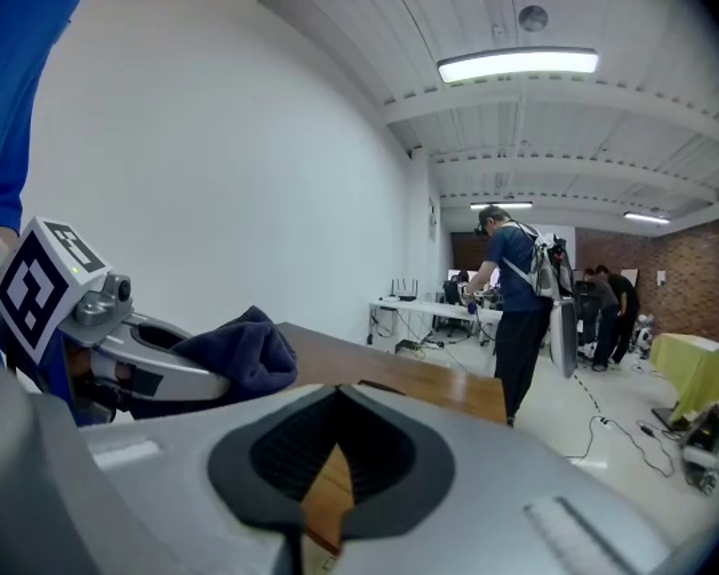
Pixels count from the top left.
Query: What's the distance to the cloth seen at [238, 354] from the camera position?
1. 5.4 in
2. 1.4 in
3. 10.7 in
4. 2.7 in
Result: 1
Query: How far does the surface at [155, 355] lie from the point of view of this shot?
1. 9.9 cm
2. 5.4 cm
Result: 1
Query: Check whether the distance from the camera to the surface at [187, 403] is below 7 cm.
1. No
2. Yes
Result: 1
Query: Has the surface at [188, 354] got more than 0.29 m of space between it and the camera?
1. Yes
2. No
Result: 2
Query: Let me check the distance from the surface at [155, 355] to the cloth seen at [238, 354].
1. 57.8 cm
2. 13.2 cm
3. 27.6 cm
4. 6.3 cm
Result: 4
